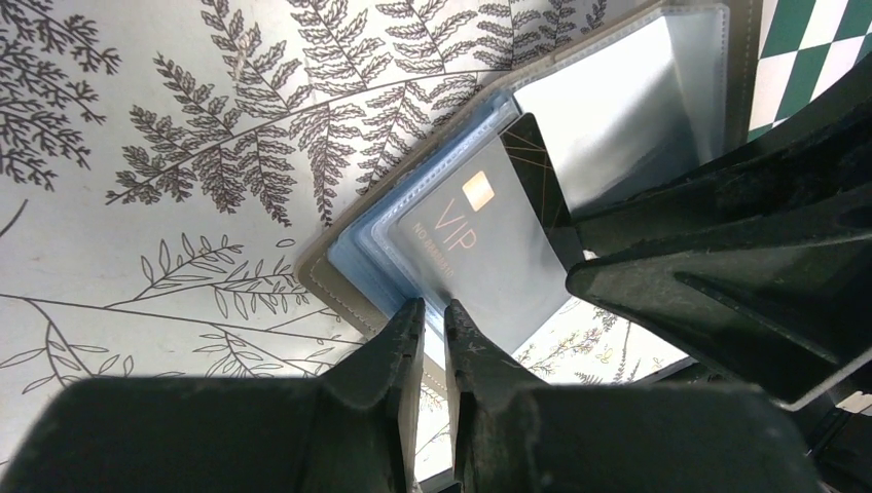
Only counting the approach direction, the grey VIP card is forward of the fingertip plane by 0.6 in.
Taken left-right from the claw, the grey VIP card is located 0.5 in right.
